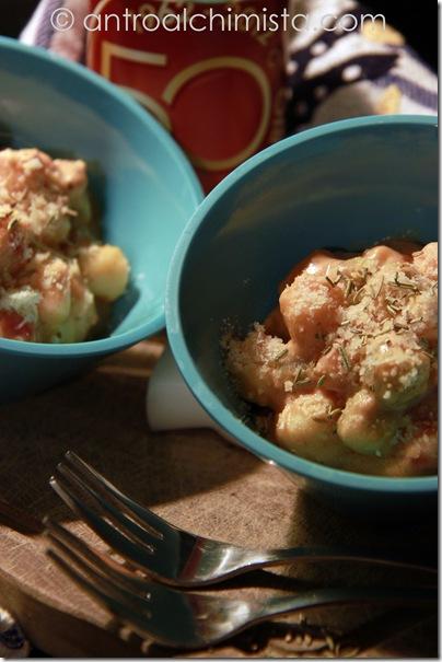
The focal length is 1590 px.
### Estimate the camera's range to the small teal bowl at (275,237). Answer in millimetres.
533 millimetres

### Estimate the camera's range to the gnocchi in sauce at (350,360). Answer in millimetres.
474 millimetres

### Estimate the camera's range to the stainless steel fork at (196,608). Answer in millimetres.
471 millimetres

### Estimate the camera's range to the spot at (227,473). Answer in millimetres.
529 millimetres

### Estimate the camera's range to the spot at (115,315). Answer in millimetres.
577 millimetres

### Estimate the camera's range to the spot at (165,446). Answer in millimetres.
540 millimetres

